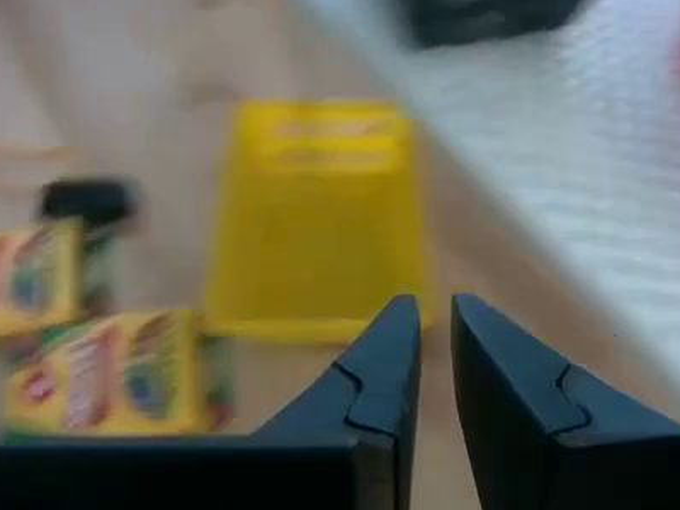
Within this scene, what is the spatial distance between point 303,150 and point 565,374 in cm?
32.5

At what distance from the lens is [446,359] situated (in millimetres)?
330

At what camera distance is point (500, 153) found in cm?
23.3

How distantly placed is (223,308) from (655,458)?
0.31m

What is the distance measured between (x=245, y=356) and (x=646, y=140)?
0.797 feet

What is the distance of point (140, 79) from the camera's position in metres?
0.44

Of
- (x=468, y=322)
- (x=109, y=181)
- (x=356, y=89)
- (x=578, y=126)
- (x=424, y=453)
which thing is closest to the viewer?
(x=468, y=322)

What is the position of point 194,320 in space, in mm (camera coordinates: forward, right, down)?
(341, -86, 39)

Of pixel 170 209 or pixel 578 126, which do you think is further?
pixel 170 209

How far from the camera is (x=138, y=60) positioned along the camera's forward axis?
1.477 ft

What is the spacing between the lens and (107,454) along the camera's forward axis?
0.04 meters

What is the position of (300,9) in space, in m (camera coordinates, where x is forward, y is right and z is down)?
(0.480, -0.034, -0.215)

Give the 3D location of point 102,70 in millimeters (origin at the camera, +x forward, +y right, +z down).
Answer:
(445, -185, -145)

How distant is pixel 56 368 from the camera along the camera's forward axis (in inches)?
12.80

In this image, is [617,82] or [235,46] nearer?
[617,82]

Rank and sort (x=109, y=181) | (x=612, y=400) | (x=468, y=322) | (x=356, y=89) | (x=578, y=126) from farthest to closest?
(x=356, y=89), (x=109, y=181), (x=578, y=126), (x=468, y=322), (x=612, y=400)

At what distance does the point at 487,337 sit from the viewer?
3.31 inches

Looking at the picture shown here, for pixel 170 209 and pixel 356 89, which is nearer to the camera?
pixel 170 209

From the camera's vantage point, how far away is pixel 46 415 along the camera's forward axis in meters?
0.31

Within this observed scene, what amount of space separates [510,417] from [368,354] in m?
0.02

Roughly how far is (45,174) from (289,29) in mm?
221

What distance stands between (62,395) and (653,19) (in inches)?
14.89

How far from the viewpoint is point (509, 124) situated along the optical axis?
0.788ft
